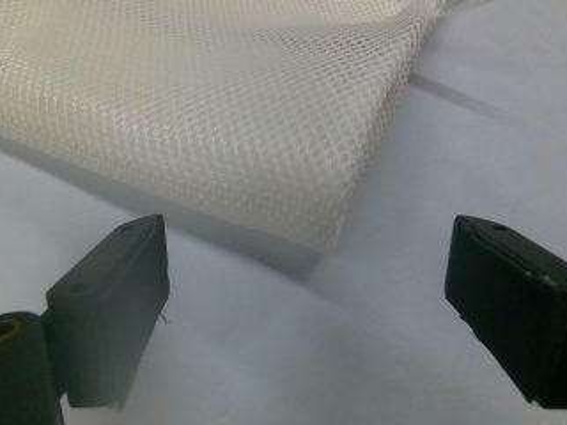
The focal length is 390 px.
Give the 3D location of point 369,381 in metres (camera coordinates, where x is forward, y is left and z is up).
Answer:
(0.138, -0.031, -0.061)

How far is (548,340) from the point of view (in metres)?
0.070

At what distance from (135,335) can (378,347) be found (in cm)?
9.5

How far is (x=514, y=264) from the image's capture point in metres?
0.077

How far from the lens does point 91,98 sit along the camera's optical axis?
0.511 ft

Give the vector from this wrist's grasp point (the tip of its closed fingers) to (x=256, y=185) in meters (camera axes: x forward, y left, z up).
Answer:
(0.025, 0.016, 0.016)

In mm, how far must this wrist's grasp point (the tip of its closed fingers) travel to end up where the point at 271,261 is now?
49

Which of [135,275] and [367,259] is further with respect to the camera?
[367,259]

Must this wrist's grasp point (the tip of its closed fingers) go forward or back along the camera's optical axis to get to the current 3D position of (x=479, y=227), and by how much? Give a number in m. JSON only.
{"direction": "back", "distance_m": 0.022}

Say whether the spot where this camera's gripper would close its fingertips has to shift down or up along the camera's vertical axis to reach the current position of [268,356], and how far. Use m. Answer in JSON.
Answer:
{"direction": "down", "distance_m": 0.046}

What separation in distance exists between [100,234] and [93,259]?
0.094 meters

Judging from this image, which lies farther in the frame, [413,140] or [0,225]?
[413,140]

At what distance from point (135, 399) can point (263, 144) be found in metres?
0.100

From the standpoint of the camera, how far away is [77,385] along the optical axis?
66mm

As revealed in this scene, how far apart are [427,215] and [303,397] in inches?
3.68

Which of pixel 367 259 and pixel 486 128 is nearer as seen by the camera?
pixel 367 259

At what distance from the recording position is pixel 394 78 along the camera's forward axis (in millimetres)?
155

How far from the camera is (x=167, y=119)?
0.148 meters

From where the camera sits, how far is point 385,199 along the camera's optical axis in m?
0.176

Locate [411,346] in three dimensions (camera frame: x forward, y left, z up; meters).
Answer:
(0.145, -0.048, -0.050)

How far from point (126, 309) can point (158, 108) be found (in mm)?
99

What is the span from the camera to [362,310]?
0.150 metres

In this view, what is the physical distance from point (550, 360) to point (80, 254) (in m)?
0.157

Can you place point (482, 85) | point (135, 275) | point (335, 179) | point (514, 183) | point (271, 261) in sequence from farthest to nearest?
point (482, 85), point (514, 183), point (271, 261), point (335, 179), point (135, 275)

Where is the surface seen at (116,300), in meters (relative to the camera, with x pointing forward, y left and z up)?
(0.070, 0.031, -0.016)

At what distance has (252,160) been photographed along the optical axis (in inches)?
5.40

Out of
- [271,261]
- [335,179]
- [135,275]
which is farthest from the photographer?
[271,261]
